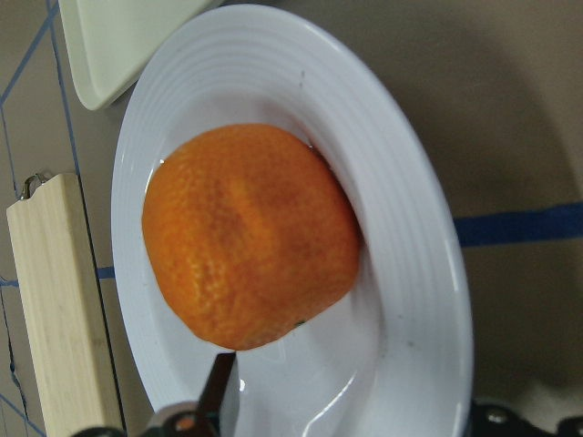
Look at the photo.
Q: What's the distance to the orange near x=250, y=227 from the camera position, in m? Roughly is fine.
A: 0.12 m.
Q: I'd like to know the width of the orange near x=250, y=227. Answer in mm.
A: 65 mm.
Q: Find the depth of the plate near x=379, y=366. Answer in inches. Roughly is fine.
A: 5 in.
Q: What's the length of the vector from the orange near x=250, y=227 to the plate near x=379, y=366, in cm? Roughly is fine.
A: 6 cm.
